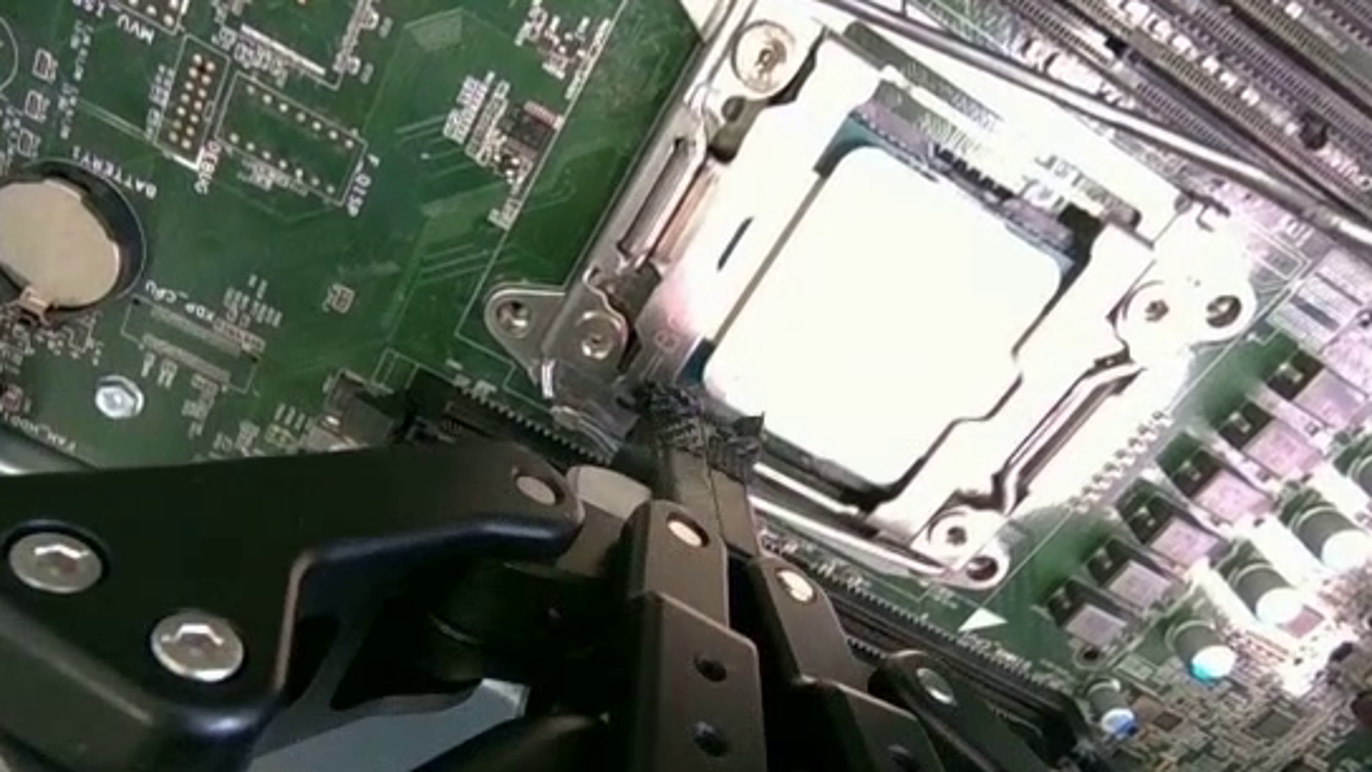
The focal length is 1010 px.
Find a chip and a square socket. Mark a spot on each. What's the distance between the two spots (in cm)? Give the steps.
Chip: pixel (889, 311), depth: about 14.7 cm
Square socket: pixel (631, 235), depth: about 14.4 cm
Offset across the image: about 3.9 cm
Depth offset = 14.7 - 14.4 = 0.3 cm
Total distance = sqrt(offset across the image^2 + depth offset^2) = sqrt(3.9^2 + 0.3^2) = 3.9 cm
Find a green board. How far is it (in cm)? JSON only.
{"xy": [382, 213], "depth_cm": 15.0}
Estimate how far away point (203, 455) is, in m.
0.175
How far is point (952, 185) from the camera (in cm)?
13.9
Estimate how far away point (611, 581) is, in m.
0.114
